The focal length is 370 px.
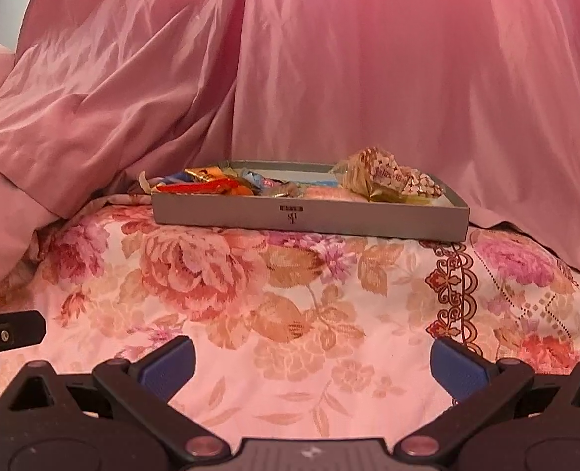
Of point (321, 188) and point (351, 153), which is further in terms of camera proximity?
point (351, 153)

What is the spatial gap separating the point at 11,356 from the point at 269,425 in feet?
0.801

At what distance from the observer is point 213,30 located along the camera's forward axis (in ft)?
1.731

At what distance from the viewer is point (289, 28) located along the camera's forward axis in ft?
1.644

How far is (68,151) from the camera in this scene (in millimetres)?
392

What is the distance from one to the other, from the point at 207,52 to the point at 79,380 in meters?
0.574

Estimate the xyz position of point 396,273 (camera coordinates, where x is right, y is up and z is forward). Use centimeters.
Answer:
(9.6, -3.4, 32.2)

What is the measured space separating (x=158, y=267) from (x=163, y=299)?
0.118 feet

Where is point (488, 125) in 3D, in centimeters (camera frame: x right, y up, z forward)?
(32.5, 18.7, 52.7)

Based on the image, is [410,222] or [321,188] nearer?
[410,222]

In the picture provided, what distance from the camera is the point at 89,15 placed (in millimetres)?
611

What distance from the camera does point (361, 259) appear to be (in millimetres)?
333

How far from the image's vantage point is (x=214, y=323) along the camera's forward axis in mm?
325

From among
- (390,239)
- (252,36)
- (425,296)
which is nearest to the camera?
(425,296)

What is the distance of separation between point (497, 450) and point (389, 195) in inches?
13.57

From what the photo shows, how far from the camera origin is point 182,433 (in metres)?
0.059

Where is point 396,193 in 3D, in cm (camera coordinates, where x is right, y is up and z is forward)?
(11.1, 4.5, 37.4)

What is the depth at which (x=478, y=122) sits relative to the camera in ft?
1.750

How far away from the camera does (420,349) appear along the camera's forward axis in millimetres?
285

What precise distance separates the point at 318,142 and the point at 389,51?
0.624 ft

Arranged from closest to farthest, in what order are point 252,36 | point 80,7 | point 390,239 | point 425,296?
point 425,296 → point 390,239 → point 252,36 → point 80,7

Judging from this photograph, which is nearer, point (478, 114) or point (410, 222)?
point (410, 222)

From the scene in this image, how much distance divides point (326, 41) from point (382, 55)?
0.091 metres
